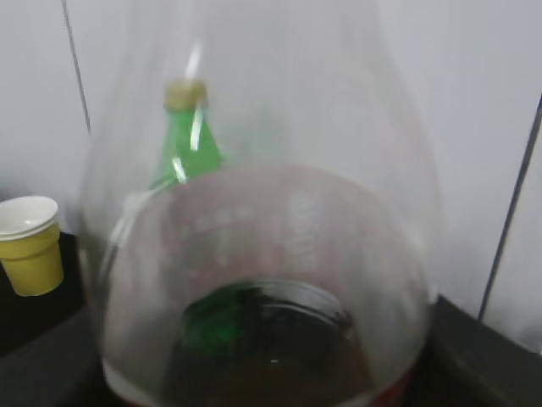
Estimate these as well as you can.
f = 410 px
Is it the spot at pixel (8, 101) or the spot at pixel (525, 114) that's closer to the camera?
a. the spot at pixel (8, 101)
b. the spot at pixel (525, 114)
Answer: b. the spot at pixel (525, 114)
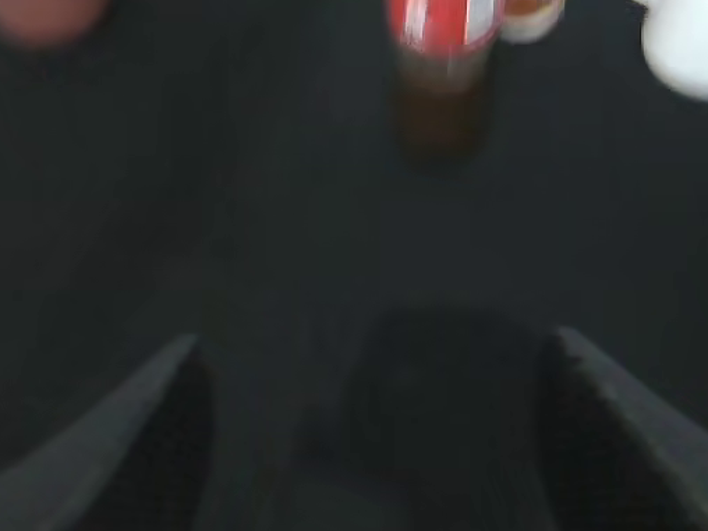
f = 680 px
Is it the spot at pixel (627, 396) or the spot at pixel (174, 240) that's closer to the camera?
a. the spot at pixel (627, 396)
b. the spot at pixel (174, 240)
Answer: a. the spot at pixel (627, 396)
